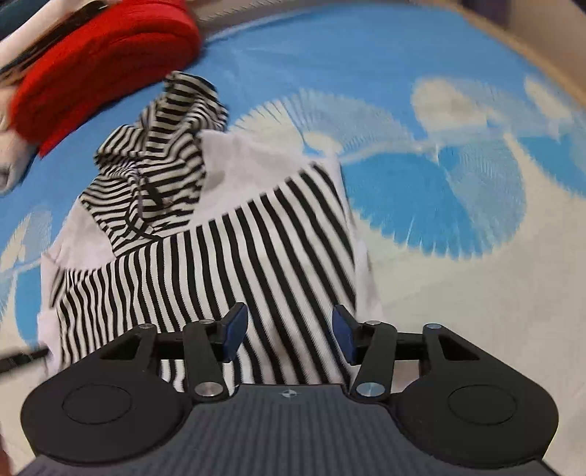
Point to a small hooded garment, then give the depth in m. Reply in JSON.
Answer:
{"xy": [227, 249], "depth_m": 0.264}

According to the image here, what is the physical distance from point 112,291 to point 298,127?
0.311m

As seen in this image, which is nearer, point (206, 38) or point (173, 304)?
point (173, 304)

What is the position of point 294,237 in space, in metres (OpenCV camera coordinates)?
(0.002, -0.009, 0.255)

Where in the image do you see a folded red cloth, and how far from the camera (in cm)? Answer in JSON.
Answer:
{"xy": [102, 66], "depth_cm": 41.6}

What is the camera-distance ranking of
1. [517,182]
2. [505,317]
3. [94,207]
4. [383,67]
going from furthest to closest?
[383,67] → [94,207] → [517,182] → [505,317]

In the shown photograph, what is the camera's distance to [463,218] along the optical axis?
0.246 metres

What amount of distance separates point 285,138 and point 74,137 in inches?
23.80

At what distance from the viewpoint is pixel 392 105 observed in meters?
0.340

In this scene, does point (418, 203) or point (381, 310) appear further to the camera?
point (418, 203)

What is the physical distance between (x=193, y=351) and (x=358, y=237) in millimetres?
209

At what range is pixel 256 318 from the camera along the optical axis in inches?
9.06

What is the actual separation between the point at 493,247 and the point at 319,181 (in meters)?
0.195

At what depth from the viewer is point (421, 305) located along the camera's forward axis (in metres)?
0.217

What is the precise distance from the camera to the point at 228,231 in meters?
0.274

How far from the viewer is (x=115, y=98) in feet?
1.735

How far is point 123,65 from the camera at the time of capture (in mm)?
446

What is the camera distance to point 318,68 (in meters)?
0.415

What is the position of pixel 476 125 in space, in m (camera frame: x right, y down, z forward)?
(0.265, -0.174, 0.300)
